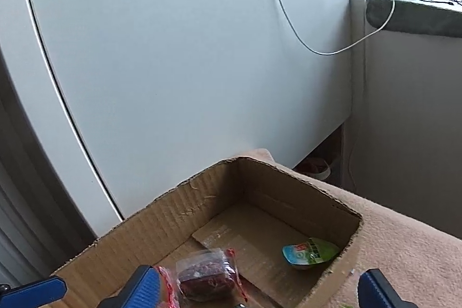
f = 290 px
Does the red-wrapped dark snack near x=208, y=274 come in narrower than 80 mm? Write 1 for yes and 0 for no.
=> 1
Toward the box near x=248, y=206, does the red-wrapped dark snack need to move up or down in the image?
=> Up
